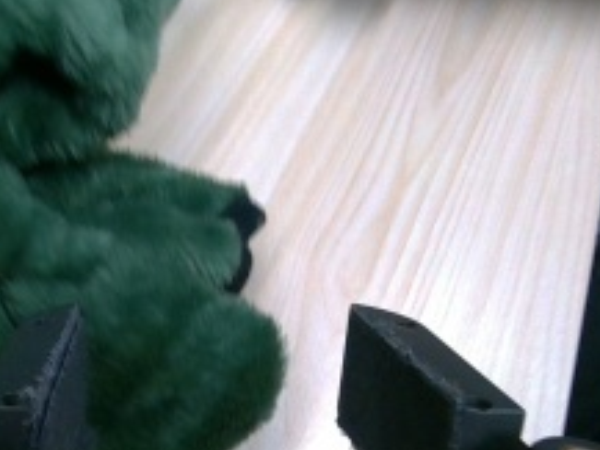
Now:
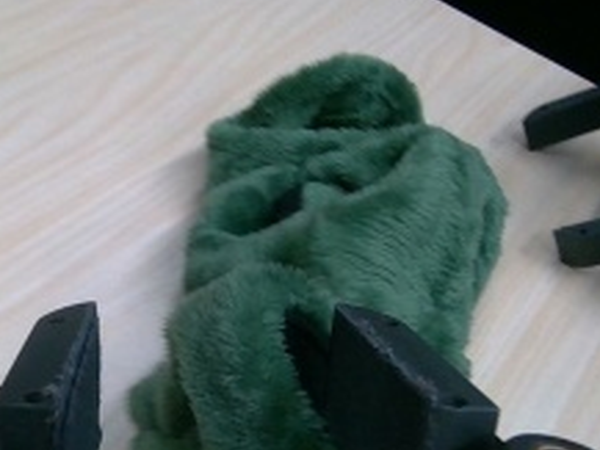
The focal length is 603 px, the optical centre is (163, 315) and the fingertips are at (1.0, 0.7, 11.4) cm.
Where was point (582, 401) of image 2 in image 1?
[322, 124]
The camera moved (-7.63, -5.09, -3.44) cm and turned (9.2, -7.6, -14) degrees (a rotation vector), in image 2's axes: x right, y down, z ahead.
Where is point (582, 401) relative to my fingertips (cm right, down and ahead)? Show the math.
Same point in image 1: (322, 124)
Lens distortion: small
Without the rotation = (322, 124) rotated by (-9.2, 7.6, 14) degrees = (435, 273)
Shift in x = 435 - 582 = -147 px
Pixels from centre = 435 - 163 = 272 px
Depth = (focal length * move right - pixels from centre * move ahead) / shift = (603 * (-7.63) - 272 * (-3.44)) / (-147) = (-4600.89 - (-935.68)) / (-147) = -3665.21 / (-147) = 24.9 cm
Right of the camera ≈ 17.5 cm
Down from the camera ≈ 3.6 cm
Offset = (right, down, depth) - fingertips = (17.5, 3.6, 24.9) - (1.0, 0.7, 11.4) = (16.5, 2.9, 13.5) cm
Would the fingertips close on that exact spot? no
